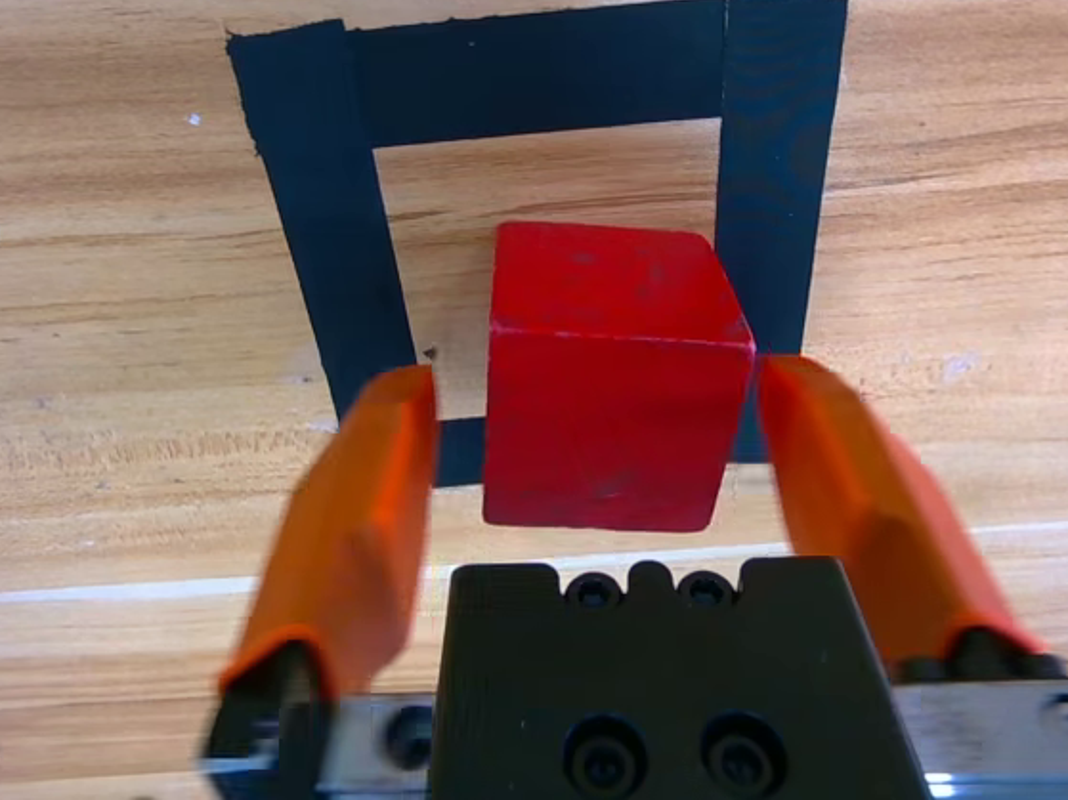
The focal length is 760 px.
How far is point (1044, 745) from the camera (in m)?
0.068
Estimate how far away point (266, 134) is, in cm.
13.2
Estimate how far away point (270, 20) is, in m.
0.122
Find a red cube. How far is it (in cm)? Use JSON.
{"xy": [619, 369], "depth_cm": 10.9}
